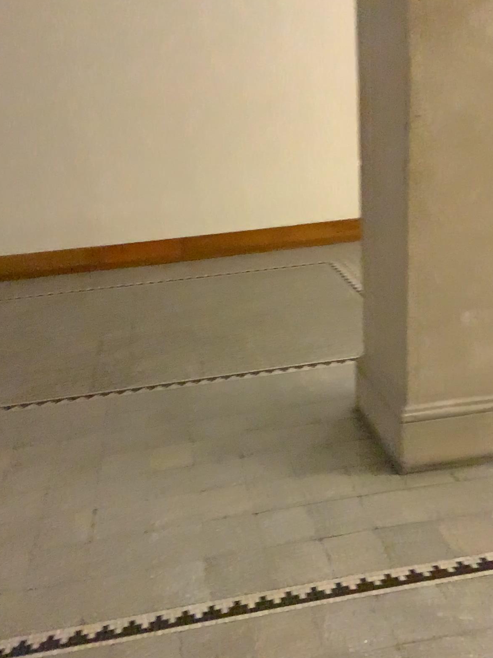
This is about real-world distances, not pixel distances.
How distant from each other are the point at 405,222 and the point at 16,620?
1824mm

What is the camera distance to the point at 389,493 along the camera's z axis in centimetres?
254

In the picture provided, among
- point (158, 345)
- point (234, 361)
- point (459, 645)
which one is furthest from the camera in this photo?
point (158, 345)

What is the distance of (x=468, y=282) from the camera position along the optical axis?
246cm

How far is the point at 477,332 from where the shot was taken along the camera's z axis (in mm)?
2541

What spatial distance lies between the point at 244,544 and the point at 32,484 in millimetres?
1011

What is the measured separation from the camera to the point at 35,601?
217cm

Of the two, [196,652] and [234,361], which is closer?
[196,652]

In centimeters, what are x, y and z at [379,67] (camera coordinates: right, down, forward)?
(47, -92, 233)

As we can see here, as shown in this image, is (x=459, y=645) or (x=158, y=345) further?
(x=158, y=345)

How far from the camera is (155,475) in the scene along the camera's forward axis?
2811 mm

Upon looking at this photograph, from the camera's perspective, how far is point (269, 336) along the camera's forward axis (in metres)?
4.20

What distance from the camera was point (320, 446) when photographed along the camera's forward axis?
9.55 feet

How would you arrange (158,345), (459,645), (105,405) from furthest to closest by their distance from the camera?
(158,345), (105,405), (459,645)

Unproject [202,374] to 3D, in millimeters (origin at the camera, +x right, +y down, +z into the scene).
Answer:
(-242, 250, 3746)

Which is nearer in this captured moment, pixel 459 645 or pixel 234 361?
pixel 459 645

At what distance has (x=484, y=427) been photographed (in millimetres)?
2646

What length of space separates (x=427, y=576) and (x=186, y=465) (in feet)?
3.73

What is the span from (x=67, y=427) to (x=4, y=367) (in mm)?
1016

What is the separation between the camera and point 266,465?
9.22 feet

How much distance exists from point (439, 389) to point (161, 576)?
4.09 feet

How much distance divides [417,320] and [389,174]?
0.54m

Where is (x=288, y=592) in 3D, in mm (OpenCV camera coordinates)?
(131, 825, 2106)
